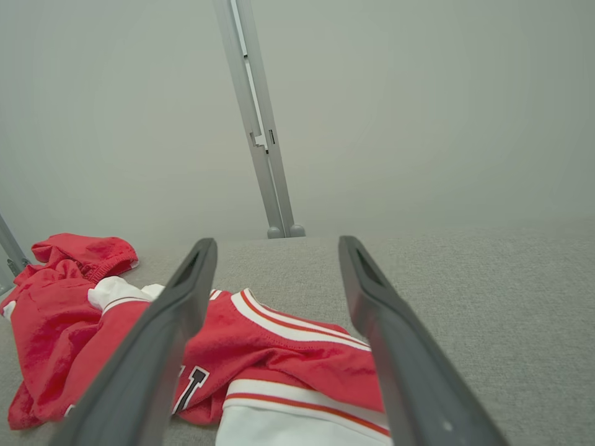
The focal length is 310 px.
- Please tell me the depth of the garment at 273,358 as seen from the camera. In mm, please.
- Roughly 219 mm.
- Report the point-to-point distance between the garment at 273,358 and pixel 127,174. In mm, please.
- Roughly 846 mm.
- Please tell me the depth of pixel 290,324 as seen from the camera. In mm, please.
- Roughly 235 mm.
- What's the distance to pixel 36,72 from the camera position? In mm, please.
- Roughly 769 mm.
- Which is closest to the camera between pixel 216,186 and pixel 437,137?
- Pixel 437,137.
